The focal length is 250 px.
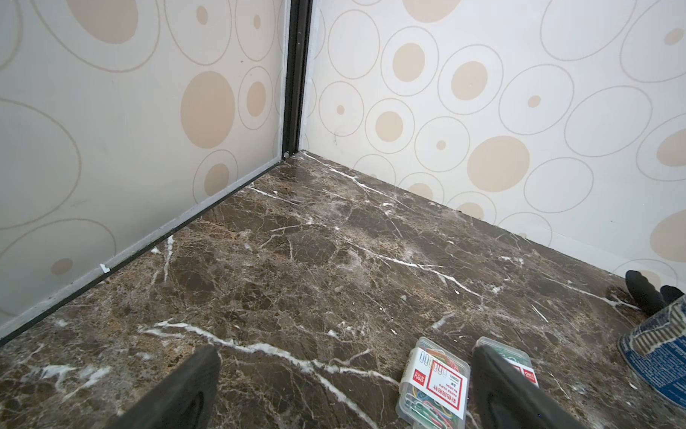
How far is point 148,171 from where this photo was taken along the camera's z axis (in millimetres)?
329

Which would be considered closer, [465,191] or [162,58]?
[162,58]

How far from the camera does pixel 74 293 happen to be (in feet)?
0.931

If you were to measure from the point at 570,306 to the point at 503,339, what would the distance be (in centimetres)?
16.1

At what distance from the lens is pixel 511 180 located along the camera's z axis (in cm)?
49.9

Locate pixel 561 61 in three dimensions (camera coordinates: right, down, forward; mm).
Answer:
(344, -225, 399)

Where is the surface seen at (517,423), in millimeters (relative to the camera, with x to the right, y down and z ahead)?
(50, 56, 71)

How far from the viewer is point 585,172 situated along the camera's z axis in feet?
1.484

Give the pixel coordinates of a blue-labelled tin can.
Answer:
(673, 352)

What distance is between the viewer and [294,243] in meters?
0.350

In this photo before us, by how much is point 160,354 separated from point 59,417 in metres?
0.061

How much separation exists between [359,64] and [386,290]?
41.1cm

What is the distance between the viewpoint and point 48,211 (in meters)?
0.247

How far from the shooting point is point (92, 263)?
0.301 meters

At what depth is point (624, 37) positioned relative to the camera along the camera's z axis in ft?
1.190

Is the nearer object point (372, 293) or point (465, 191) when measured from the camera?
point (372, 293)

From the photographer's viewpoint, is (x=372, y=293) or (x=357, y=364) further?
(x=372, y=293)

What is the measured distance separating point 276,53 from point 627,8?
0.537 metres
